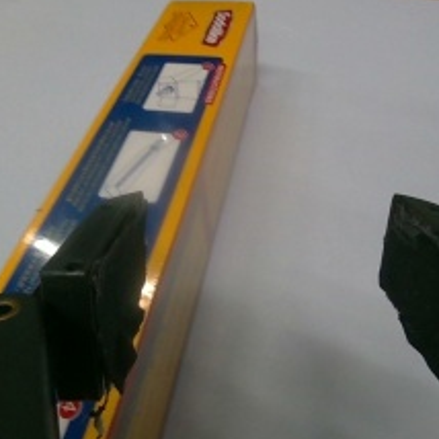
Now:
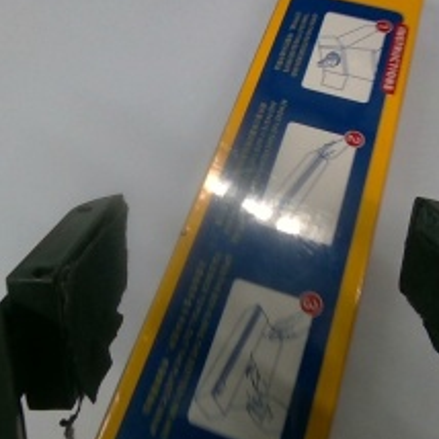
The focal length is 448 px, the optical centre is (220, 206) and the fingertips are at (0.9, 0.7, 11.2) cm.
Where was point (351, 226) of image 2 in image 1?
[172, 191]
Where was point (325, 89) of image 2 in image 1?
[160, 108]
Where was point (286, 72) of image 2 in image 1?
[132, 102]
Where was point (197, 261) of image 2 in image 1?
[48, 227]
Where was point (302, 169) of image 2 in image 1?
[138, 158]
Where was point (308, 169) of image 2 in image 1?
[143, 157]
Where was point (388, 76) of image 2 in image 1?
[208, 95]
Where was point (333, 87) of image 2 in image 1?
[166, 106]
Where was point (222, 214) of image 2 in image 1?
[72, 194]
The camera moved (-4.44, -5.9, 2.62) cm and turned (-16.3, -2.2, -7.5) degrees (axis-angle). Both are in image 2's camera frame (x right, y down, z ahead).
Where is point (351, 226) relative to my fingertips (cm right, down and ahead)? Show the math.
Same point in image 1: (172, 191)
Lens distortion: small
Corrected for the turn = (172, 191) rotated by (16.3, 2.2, 7.5) degrees = (198, 54)
Parallax in y = 54 - 226 = -172 px
Pixels from centre = 54 - 206 = -152 px
Depth = (focal length * move down - pixels from centre * move ahead) / parallax = (448 * (-5.9) - (-152) * 2.62) / (-172) = (-2643.2 - (-398.24)) / (-172) = -2244.96 / (-172) = 13.1 cm
Right of the camera = (x - centre x) * depth / focal length = (351 - 220) * 13.1 / 448 = 3.8 cm
Down from the camera = (y - centre y) * depth / focal length = (226 - 206) * 13.1 / 448 = 0.6 cm
From the fingertips = (right, down, depth) - fingertips = (3.8, 0.6, 13.1) - (0.9, 0.7, 11.2) = (2.9, -0.1, 1.9) cm
Between the fingers? no
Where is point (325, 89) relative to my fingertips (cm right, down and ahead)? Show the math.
Same point in image 1: (160, 108)
Lens distortion: small
Corrected for the turn = (160, 108) rotated by (16.3, 2.2, 7.5) degrees = (195, -45)
Parallax in y = -45 - 89 = -134 px
Pixels from centre = -45 - 206 = -251 px
Depth = (focal length * move down - pixels from centre * move ahead) / parallax = (448 * (-5.9) - (-251) * 2.62) / (-134) = (-2643.2 - (-657.62)) / (-134) = -1985.58 / (-134) = 14.8 cm
Right of the camera = (x - centre x) * depth / focal length = (325 - 220) * 14.8 / 448 = 3.5 cm
Down from the camera = (y - centre y) * depth / focal length = (89 - 206) * 14.8 / 448 = -3.9 cm
From the fingertips = (right, down, depth) - fingertips = (3.5, -3.9, 14.8) - (0.9, 0.7, 11.2) = (2.6, -4.6, 3.6) cm
Between the fingers? no
